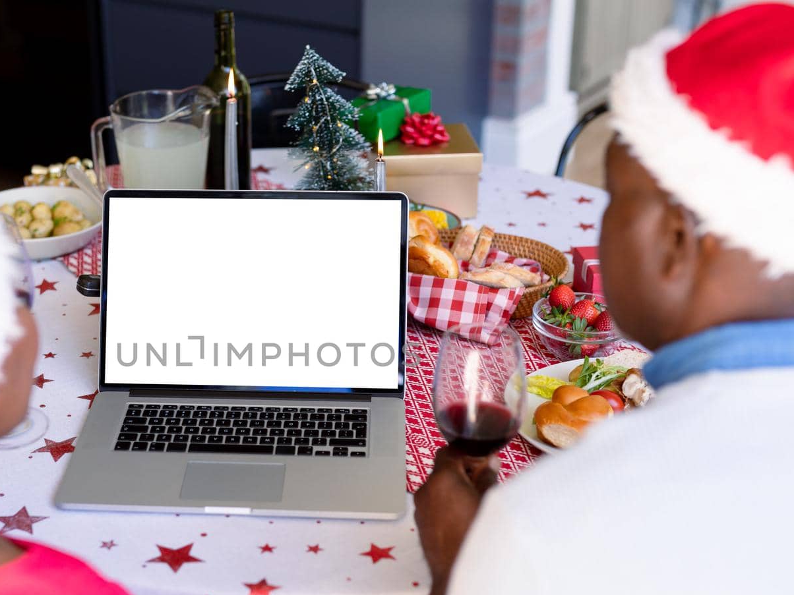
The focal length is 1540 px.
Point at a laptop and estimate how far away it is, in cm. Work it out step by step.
Location: (248, 358)
Edges: (153, 509), (349, 193)
Apparent span = sqrt((349 - 153)^2 + (509 - 193)^2) = 372 px
Actual span: about 40.2 cm
Distance = focal length * actual span / apparent span = 1540 * 40.2 / 372 = 166.4 cm
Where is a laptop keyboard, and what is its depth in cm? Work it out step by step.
Location: (244, 430)
Edges: (120, 428), (366, 432)
Apparent span = sqrt((366 - 120)^2 + (432 - 428)^2) = 246 px
Actual span: about 25.8 cm
Distance = focal length * actual span / apparent span = 1540 * 25.8 / 246 = 161.5 cm
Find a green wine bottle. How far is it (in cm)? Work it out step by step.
Location: (219, 113)
Edges: (223, 10), (243, 189)
Apparent span = sqrt((243 - 223)^2 + (189 - 10)^2) = 180 px
Actual span: about 24.2 cm
Distance = focal length * actual span / apparent span = 1540 * 24.2 / 180 = 207.0 cm
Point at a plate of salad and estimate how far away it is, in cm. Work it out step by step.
Location: (585, 381)
Edges: (524, 411), (647, 356)
Apparent span = sqrt((647 - 524)^2 + (411 - 356)^2) = 135 px
Actual span: about 14.6 cm
Distance = focal length * actual span / apparent span = 1540 * 14.6 / 135 = 166.5 cm
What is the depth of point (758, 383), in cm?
118.5
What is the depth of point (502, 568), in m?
1.17
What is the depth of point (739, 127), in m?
1.20
